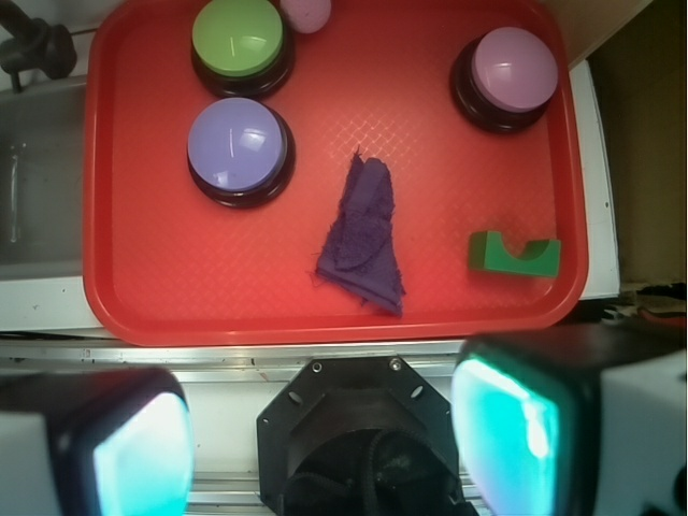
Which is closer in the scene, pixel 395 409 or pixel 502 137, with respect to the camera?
pixel 395 409

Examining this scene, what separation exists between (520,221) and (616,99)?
0.149 m

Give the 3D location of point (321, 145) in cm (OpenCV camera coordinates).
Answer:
(-0.4, -9.6, 29.0)

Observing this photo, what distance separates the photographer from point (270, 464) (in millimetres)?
258

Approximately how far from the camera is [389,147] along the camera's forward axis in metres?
0.292

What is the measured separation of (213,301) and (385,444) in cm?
16.7

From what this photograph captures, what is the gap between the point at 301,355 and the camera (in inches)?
10.90

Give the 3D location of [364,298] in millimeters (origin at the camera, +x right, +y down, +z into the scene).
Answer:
(30, 28, 283)

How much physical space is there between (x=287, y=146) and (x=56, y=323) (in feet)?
0.783

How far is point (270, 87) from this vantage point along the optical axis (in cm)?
28.1

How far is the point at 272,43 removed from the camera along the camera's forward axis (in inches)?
10.22

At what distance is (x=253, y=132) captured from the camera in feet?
0.836

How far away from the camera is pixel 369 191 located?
28.1 cm

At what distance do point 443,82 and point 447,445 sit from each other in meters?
0.295

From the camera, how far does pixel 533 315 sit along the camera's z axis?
0.280 metres

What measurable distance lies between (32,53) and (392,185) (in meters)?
0.315

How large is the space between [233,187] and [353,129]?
111 millimetres

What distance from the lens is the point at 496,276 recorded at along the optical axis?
292mm

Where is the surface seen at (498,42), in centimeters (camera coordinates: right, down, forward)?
(13.4, -17.2, 26.3)

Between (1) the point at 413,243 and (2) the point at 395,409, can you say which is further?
(1) the point at 413,243
